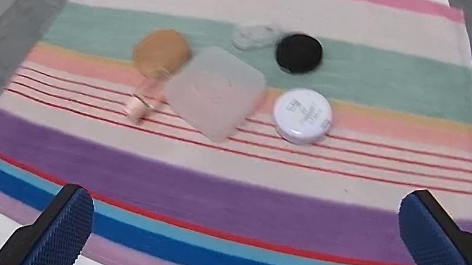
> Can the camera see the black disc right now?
yes
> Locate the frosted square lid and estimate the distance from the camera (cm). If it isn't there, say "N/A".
column 215, row 90, 36.4 centimetres
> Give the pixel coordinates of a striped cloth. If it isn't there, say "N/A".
column 182, row 185
